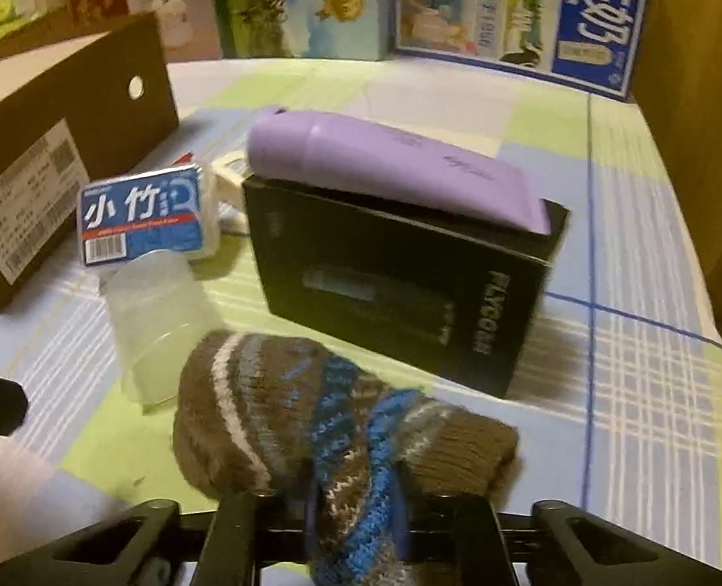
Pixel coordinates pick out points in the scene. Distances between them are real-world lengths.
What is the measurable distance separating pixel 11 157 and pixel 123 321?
0.501ft

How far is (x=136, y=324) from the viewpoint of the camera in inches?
8.35

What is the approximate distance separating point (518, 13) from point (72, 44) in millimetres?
462

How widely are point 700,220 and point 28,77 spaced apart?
0.935 meters

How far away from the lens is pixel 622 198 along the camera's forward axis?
0.328m

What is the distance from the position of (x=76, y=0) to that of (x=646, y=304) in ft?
2.529

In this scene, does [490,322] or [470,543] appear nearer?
[470,543]

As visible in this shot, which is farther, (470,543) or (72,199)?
(72,199)

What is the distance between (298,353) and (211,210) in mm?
150

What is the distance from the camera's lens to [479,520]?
0.078m

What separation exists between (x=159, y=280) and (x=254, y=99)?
0.973 ft

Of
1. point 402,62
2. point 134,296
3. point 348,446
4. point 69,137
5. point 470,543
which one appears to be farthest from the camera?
point 402,62

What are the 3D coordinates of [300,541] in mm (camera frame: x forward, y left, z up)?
(81, 11, -46)

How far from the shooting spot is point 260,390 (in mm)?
138

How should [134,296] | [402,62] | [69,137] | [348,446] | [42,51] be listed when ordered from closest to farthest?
1. [348,446]
2. [134,296]
3. [69,137]
4. [42,51]
5. [402,62]

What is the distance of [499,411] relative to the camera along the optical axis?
0.669ft

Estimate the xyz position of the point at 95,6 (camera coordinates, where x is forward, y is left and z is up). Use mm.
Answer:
(530, 370, 428)

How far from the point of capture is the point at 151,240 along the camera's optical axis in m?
0.256

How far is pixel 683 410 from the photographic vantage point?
0.199 m

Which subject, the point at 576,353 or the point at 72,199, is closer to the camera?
the point at 576,353

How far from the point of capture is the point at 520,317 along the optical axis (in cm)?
17.4

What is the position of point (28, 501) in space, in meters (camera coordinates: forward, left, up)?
(0.167, 0.153, -0.090)

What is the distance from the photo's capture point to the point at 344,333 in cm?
23.0
